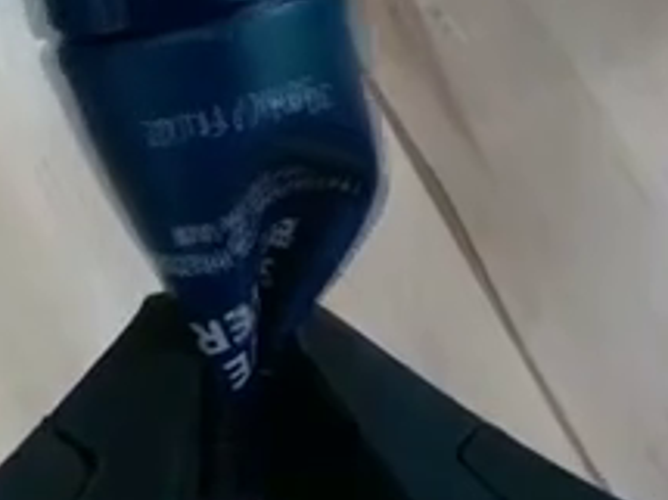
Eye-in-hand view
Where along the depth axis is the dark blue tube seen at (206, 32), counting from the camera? 8.0 cm from the camera.
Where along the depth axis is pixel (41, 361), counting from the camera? 24.7 cm from the camera.
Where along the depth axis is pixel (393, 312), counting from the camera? 23.9 cm from the camera.
